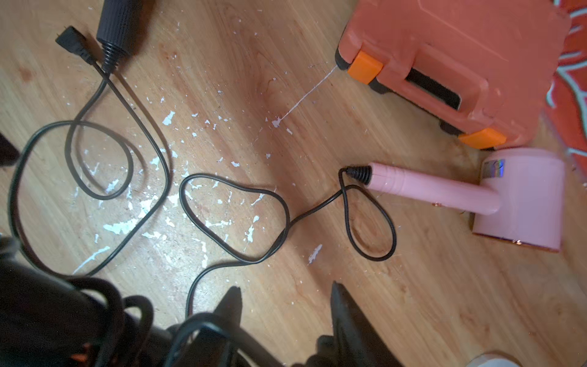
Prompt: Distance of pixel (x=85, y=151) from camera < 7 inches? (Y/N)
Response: N

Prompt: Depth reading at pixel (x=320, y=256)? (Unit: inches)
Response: about 11.0 inches

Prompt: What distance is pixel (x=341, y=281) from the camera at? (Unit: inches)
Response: about 11.0 inches

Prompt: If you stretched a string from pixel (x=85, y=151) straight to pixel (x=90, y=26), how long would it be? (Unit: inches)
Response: about 6.0 inches

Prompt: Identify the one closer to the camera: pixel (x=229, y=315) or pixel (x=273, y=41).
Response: pixel (x=229, y=315)

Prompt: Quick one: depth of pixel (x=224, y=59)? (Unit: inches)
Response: about 11.0 inches

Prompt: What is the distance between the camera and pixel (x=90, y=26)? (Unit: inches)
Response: about 10.5 inches

